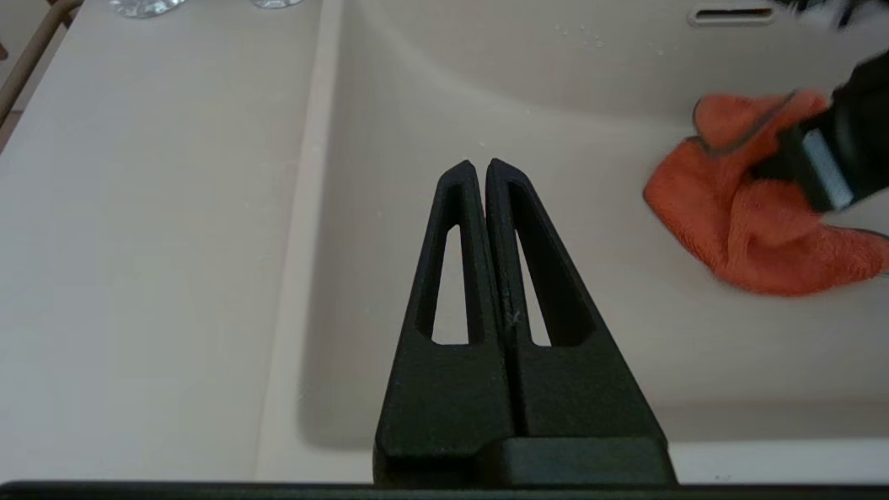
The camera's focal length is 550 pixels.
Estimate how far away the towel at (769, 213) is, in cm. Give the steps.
True span ≈ 15.7 cm
Edges: (707, 96), (812, 293)
Span in pixels = √((812 - 707)² + (293 - 96)²) = 223 px
Distance from the camera = focal length · true span / span in pixels = 550 · 15.7 / 223 = 38.7 cm
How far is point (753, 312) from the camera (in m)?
0.380
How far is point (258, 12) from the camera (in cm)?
45.8
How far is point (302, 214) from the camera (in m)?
0.268
